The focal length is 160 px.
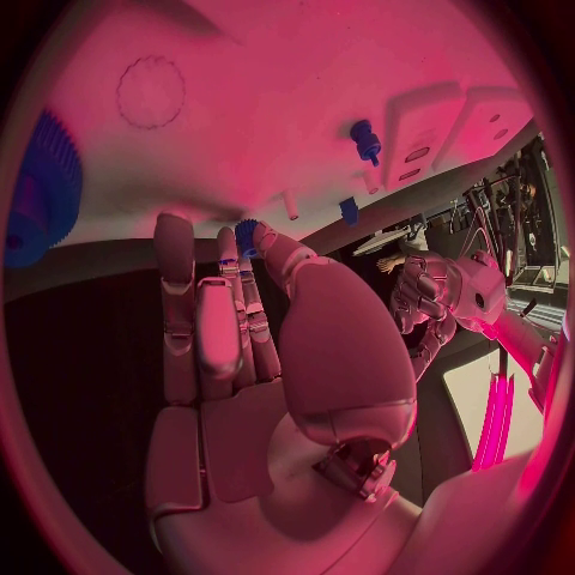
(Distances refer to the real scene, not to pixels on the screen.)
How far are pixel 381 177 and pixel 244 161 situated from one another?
140 mm

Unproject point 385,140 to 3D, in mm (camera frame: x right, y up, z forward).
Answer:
(71, 81, 81)

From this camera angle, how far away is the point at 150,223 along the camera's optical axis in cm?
8.0

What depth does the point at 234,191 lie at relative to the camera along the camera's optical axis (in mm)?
94

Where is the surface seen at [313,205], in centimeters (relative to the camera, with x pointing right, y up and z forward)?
(3.2, 6.8, 15.8)

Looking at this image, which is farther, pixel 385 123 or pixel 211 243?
pixel 211 243

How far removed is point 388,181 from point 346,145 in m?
0.08

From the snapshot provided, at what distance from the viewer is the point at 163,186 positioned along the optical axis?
6.2 centimetres

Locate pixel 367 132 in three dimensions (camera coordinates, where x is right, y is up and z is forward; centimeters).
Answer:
(4.6, 6.8, 6.5)

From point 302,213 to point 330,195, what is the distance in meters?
0.04

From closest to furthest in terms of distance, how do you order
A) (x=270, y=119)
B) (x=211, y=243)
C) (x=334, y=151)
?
(x=270, y=119), (x=334, y=151), (x=211, y=243)

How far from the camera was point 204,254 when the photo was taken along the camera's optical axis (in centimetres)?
18.8

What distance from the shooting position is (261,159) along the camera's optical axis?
7.7cm

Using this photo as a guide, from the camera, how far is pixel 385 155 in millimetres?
97

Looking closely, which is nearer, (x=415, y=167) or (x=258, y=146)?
(x=258, y=146)

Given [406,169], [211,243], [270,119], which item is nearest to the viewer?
[270,119]

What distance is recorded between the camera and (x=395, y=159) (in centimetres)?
9.2

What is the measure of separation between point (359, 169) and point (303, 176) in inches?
2.06

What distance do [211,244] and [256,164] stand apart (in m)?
0.12

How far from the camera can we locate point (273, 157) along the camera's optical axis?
0.258ft

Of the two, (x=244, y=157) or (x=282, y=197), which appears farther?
(x=282, y=197)

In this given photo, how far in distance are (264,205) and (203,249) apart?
0.311 ft

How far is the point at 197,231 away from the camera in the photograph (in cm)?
12.0
